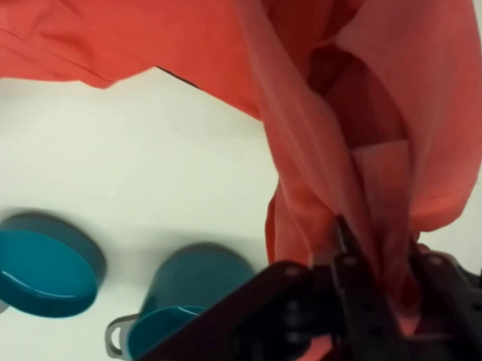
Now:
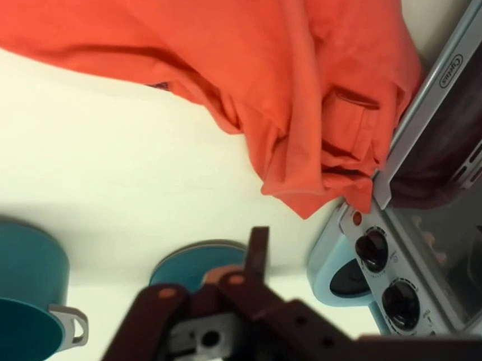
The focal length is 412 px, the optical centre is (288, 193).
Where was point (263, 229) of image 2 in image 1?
moved
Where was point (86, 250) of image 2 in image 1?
hidden
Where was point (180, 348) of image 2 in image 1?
on the gripper
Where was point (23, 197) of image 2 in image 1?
[240, 231]
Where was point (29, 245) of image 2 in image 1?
[240, 273]
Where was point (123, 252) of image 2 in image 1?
hidden
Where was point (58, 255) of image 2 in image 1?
hidden
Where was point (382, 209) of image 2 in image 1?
out of view
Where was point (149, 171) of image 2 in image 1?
hidden
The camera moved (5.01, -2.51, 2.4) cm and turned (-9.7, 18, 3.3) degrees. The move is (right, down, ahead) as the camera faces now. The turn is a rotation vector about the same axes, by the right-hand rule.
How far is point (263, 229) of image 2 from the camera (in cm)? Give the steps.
In image 1: it moved, so can't triangulate
Depth ≈ 15.4 cm
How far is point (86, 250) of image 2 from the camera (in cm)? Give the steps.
In image 1: hidden, so can't triangulate
Depth ≈ 38.9 cm
